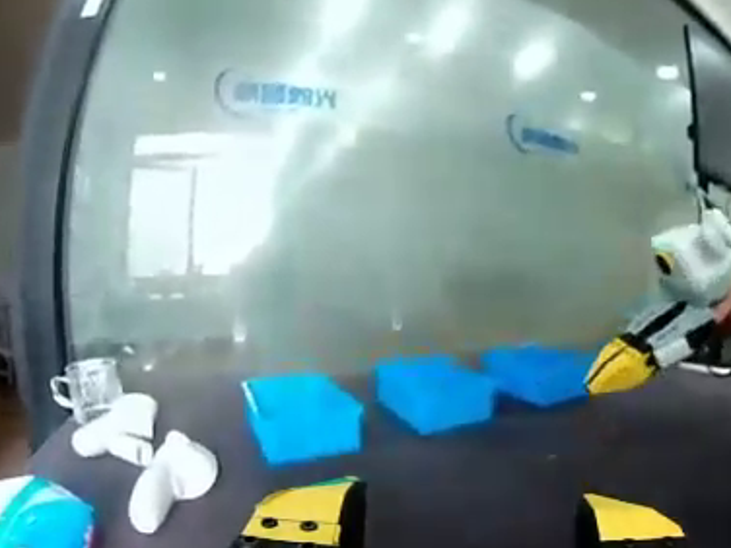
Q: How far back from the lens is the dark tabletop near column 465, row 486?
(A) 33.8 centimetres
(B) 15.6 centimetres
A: (A)
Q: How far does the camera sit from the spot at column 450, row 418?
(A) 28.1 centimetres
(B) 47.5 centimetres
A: (B)
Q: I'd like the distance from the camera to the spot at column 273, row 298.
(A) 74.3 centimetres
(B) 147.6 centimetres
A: (A)
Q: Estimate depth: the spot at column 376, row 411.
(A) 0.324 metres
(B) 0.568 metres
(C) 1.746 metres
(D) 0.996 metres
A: (B)
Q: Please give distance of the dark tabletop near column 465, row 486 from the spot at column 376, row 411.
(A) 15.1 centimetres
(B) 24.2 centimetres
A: (B)
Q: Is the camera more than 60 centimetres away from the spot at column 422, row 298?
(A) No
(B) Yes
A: (B)
